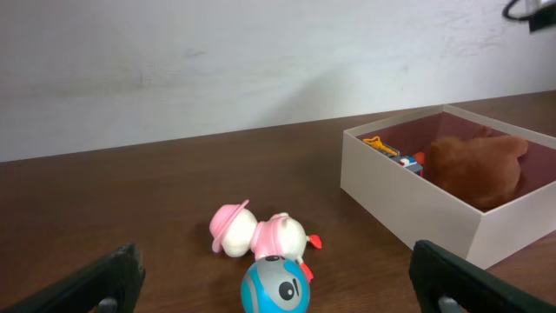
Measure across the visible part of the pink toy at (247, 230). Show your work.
Real span ≈ 10.4 cm
Edge pixels: (211, 220), (304, 248)
Span in pixels = √((304 - 211)² + (248 - 220)²) = 97 px
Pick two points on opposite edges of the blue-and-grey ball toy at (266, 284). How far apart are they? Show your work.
Real span ≈ 5.5 cm
Edge pixels: (241, 284), (308, 284)
Span in pixels = 308 - 241 = 67 px
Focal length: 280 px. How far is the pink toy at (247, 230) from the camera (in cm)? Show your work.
Depth = focal length × real span / span in pixels = 280 × 10.4 / 97 = 30.0 cm
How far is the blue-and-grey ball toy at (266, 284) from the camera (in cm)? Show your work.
Depth = focal length × real span / span in pixels = 280 × 5.5 / 67 = 23.0 cm
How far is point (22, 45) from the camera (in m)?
0.488
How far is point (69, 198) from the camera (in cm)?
44.3
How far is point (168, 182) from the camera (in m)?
0.467
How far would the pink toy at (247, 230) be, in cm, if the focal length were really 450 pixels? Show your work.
Depth = focal length × real span / span in pixels = 450 × 10.4 / 97 = 48.2 cm
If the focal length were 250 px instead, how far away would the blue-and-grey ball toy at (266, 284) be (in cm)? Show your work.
Depth = focal length × real span / span in pixels = 250 × 5.5 / 67 = 20.5 cm
